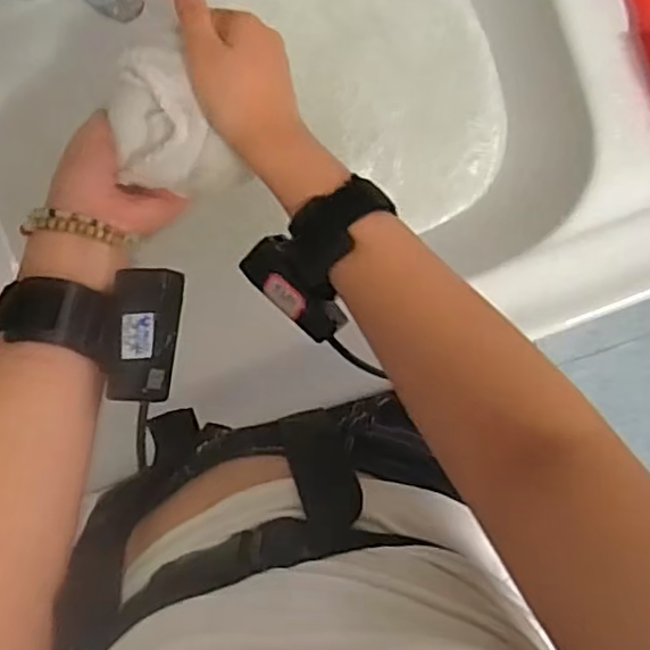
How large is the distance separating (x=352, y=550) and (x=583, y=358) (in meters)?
1.119

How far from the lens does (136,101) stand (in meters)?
0.412

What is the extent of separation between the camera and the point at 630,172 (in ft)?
1.633

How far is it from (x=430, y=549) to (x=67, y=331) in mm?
216

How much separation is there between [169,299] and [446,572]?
0.631ft

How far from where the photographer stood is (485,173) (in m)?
0.579

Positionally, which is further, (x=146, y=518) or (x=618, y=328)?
(x=618, y=328)

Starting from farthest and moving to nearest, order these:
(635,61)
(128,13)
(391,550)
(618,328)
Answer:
(618,328), (635,61), (128,13), (391,550)

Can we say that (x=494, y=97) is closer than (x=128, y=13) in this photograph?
No

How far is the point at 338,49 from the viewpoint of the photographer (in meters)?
0.564

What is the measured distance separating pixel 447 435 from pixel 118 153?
258 mm

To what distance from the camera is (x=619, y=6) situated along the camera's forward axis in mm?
474

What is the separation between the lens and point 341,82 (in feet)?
1.861

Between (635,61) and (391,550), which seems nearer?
(391,550)

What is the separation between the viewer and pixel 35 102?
1.885ft

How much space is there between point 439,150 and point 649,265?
189 mm

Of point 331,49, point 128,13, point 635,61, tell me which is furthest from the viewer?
point 331,49

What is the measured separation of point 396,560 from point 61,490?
169 millimetres

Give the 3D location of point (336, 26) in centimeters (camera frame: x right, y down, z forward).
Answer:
(1.0, -24.5, 55.8)

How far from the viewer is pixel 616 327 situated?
1316mm

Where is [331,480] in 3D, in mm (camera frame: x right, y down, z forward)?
(3, 81, 376)

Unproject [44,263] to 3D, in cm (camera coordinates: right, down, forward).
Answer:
(-15.5, -3.4, 38.6)

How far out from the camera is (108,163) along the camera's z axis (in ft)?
1.391
